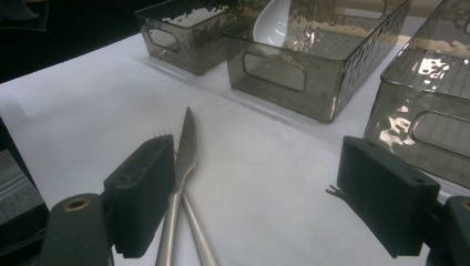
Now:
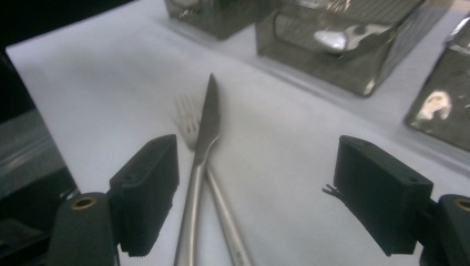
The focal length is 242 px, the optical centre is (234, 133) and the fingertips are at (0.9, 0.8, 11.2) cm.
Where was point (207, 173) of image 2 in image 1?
[183, 200]
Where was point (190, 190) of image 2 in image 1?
[167, 217]
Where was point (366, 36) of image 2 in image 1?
[322, 71]
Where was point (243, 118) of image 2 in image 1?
[218, 146]
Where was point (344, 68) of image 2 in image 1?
[307, 98]
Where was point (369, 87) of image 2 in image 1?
[331, 113]
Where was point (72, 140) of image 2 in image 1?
[50, 175]
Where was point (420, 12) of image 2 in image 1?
[364, 50]
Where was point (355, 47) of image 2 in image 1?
[314, 80]
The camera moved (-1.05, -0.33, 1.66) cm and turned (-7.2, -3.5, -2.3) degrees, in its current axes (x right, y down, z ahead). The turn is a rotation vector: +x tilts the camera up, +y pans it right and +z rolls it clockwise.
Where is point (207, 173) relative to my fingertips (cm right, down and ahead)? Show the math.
In image 1: (183, 200)
Lens distortion: small
With the camera's turn undone = (183, 200) rotated by (7.2, 3.5, 2.3) degrees = (197, 166)
Disparity in x = 197 - 207 = -10 px
Pixels from centre = 197 - 234 = -37 px
Depth = (focal length * move right - pixels from centre * move ahead) / disparity = (242 * (-1.05) - (-37) * 1.66) / (-10) = (-254.1 - (-61.42)) / (-10) = -192.68 / (-10) = 19.3 cm
Right of the camera = (x - centre x) * depth / focal length = (207 - 234) * 19.3 / 242 = -2.2 cm
Down from the camera = (y - centre y) * depth / focal length = (173 - 133) * 19.3 / 242 = 3.2 cm
Offset = (right, down, depth) - fingertips = (-2.2, 3.2, 19.3) - (0.9, 0.8, 11.2) = (-3.1, 2.4, 8.1) cm
Between the fingers? no
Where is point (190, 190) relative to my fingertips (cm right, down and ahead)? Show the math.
In image 1: (167, 217)
Lens distortion: small
With the camera's turn undone = (167, 217) rotated by (7.2, 3.5, 2.3) degrees = (182, 181)
Disparity in y = 181 - 190 = -9 px, too small to triangulate
Depth by eye ≈ 19.3 cm
Right of the camera = (x - centre x) * depth / focal length = (190 - 234) * 19.3 / 242 = -3.5 cm
Down from the camera = (y - centre y) * depth / focal length = (190 - 133) * 19.3 / 242 = 4.5 cm
Offset = (right, down, depth) - fingertips = (-3.5, 4.5, 19.3) - (0.9, 0.8, 11.2) = (-4.4, 3.7, 8.1) cm
Between the fingers? no
